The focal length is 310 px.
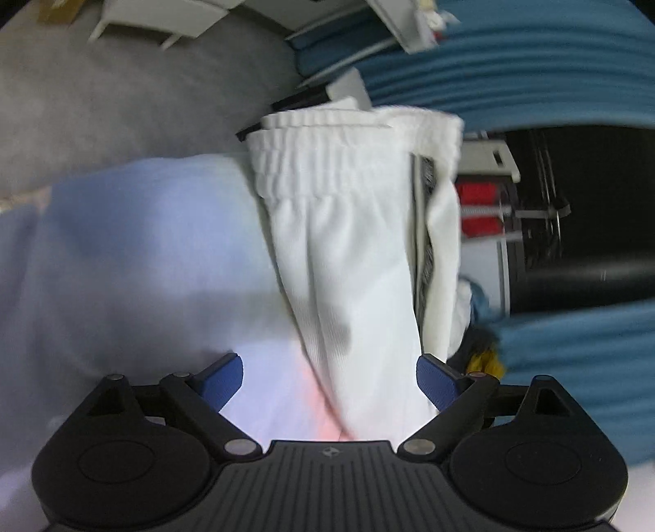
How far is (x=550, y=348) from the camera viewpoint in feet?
4.42

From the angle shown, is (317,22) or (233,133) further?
(317,22)

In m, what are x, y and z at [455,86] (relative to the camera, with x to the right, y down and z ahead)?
(0.619, -0.992, 1.212)

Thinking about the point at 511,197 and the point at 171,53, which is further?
the point at 511,197

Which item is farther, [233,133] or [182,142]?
[233,133]

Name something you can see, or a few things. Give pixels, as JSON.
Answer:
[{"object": "pastel bedcover", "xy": [135, 254]}]

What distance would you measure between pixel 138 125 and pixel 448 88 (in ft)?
4.54

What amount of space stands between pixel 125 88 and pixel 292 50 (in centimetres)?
122.1

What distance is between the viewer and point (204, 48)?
90.5 cm

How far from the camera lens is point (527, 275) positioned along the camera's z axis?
1.53 m

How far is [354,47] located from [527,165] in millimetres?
1151

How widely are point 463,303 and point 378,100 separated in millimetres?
1127

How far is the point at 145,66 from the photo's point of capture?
2.275 ft

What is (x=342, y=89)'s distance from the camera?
0.95 meters

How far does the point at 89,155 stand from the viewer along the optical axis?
0.58 metres

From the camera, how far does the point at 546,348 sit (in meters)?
1.36

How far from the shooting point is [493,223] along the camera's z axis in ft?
4.30

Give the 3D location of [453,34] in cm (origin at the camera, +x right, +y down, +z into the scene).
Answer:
(64.2, -131.8, 111.9)
